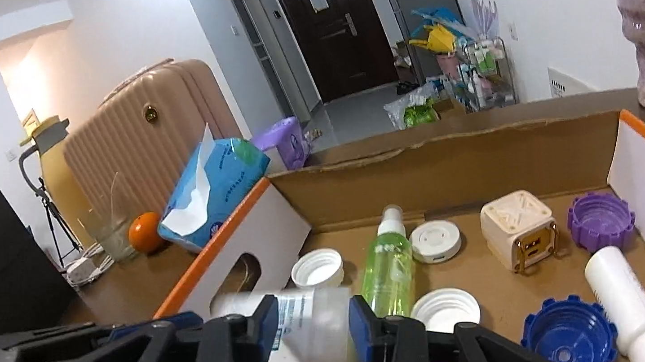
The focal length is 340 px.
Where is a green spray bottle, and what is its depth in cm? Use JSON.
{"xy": [390, 264], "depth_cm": 21.1}
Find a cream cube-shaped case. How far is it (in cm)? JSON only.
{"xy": [519, 235], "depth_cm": 17.5}
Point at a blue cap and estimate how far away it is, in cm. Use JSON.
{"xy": [568, 342], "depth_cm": 13.0}
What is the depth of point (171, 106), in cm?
41.1
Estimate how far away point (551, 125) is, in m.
0.201
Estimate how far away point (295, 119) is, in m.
0.520
